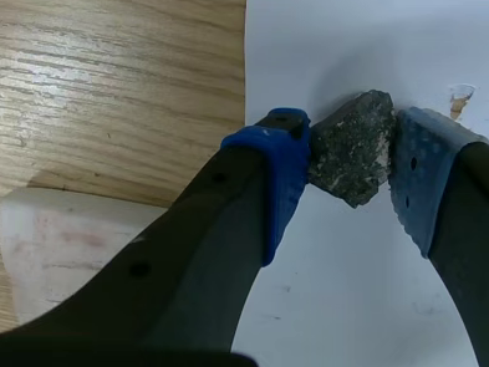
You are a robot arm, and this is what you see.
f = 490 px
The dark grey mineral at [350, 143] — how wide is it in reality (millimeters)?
21
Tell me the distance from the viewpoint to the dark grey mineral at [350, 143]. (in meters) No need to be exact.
0.13
